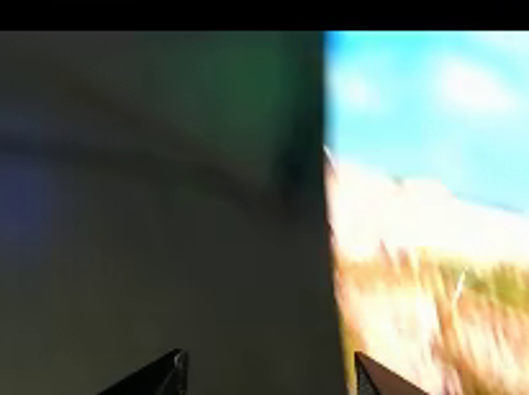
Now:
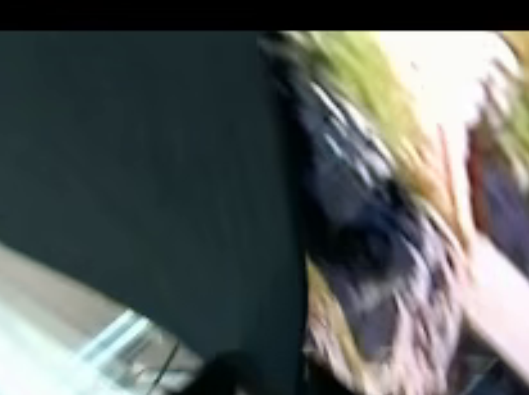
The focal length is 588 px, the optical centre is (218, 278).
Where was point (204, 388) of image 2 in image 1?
on the gripper
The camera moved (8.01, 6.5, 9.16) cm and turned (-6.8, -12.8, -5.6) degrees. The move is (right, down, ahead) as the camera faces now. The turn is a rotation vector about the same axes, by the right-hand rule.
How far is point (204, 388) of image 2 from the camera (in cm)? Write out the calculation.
Match in image 1: it moves with the camera, so can't triangulate
Estimated depth ~ 13.5 cm
